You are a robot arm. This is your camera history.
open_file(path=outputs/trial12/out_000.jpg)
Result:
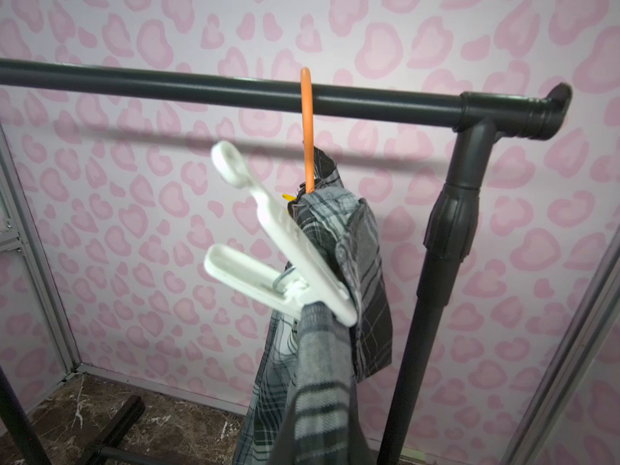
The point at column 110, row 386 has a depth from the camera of 72.9 cm.
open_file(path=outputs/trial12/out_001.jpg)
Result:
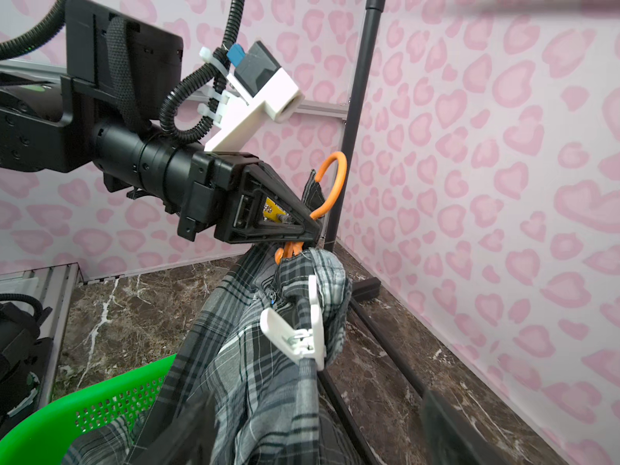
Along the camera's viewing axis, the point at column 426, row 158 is 62.9 cm out.
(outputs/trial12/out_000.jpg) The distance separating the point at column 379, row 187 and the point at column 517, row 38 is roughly 26.1 cm.
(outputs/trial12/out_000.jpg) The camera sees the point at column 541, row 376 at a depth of 49.4 cm.
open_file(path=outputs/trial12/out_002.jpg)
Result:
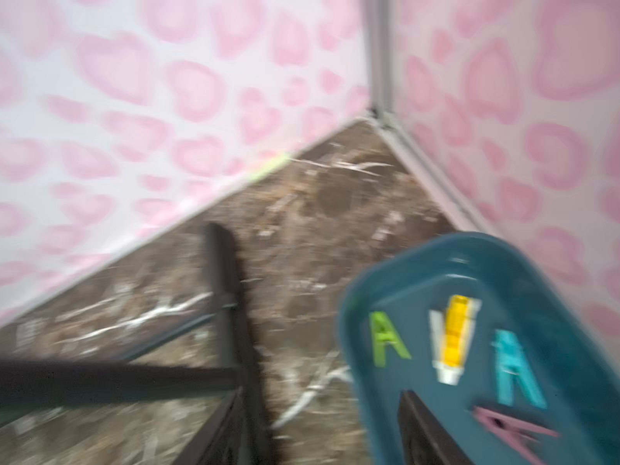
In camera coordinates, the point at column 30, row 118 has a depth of 29.7 cm.
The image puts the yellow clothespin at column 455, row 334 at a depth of 22.4 cm.
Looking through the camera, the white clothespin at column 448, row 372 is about 22.5 cm away.
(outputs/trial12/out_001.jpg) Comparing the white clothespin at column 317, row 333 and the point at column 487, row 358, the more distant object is the point at column 487, row 358.
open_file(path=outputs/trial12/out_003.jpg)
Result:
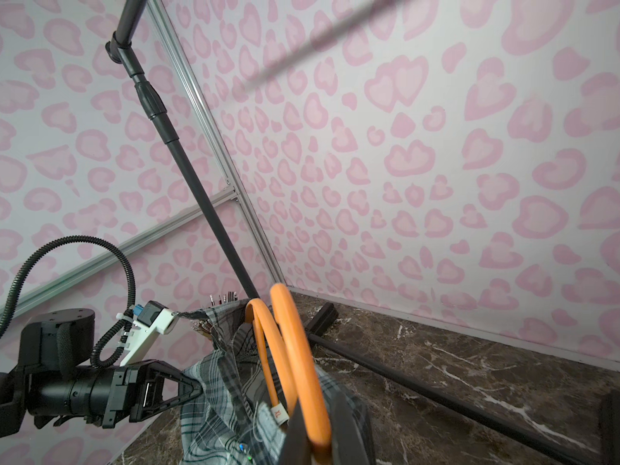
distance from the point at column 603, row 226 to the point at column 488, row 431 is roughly 33.8 cm
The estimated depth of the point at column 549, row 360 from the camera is 45.1 cm.
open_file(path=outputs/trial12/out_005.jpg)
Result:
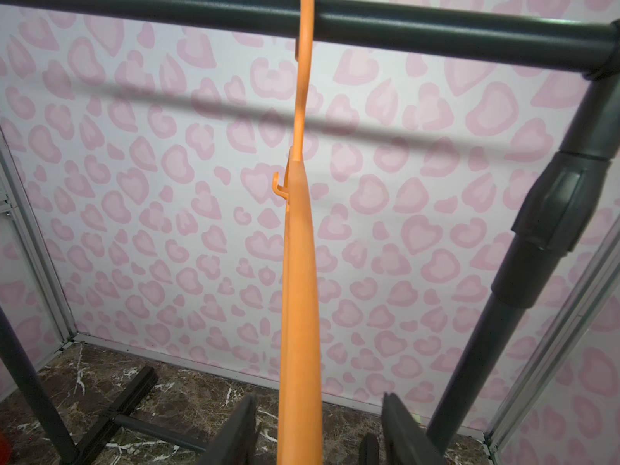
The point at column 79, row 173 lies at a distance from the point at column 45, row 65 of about 18.9 cm.
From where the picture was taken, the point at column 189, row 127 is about 50.0 cm away.
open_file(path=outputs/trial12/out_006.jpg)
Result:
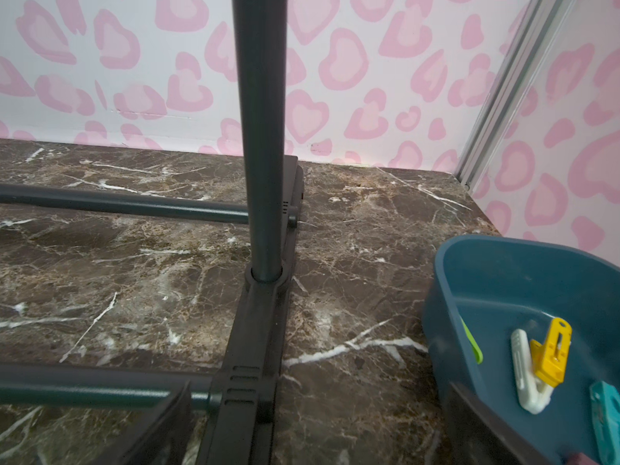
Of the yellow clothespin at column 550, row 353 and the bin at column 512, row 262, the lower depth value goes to the yellow clothespin.
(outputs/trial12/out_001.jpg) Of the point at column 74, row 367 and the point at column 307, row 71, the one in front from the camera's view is the point at column 74, row 367.
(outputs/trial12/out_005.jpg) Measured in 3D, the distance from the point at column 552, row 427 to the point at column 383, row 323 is 36.9 cm.
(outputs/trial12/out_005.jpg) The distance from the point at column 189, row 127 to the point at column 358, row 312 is 49.6 cm.
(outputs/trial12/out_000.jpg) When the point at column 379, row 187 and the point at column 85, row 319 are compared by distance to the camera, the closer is the point at column 379, row 187.
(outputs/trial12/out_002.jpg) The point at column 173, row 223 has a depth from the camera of 43.5 cm.
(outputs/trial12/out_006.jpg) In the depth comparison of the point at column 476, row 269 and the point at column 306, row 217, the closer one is the point at column 476, row 269.
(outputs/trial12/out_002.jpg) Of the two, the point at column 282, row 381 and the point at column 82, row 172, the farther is the point at column 82, row 172.
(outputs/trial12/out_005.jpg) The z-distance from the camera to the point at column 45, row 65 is 50.0 cm.
